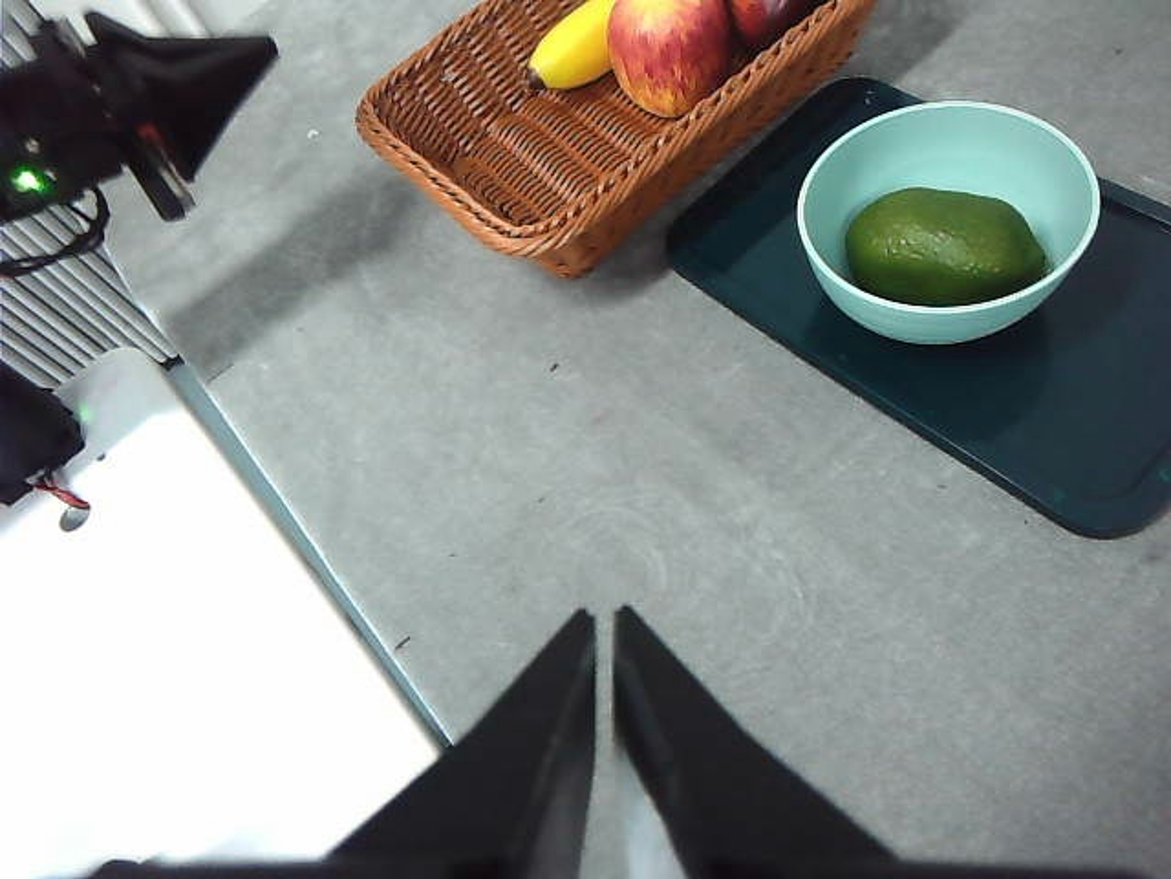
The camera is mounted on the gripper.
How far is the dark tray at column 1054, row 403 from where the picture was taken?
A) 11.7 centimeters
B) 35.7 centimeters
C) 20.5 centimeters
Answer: B)
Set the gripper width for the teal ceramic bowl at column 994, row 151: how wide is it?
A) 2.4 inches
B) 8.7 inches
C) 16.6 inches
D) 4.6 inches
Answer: D)
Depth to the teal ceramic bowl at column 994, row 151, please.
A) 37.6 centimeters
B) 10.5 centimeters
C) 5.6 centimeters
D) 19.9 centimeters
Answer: A)
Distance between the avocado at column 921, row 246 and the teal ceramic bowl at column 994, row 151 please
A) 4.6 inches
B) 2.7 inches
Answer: B)
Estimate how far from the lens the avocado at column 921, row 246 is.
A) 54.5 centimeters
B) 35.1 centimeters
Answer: B)
